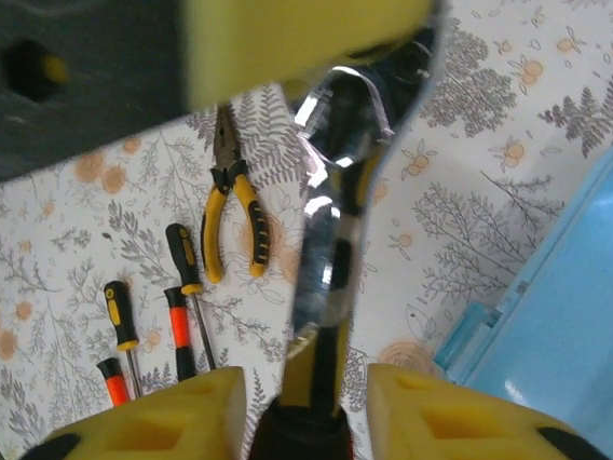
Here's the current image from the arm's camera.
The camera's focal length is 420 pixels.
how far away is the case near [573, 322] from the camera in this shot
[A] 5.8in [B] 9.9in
[B] 9.9in
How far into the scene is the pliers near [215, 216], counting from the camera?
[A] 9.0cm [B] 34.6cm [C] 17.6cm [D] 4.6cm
[B] 34.6cm
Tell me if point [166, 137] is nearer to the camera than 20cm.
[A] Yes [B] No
[B] No
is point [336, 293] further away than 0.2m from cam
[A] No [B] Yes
[A] No
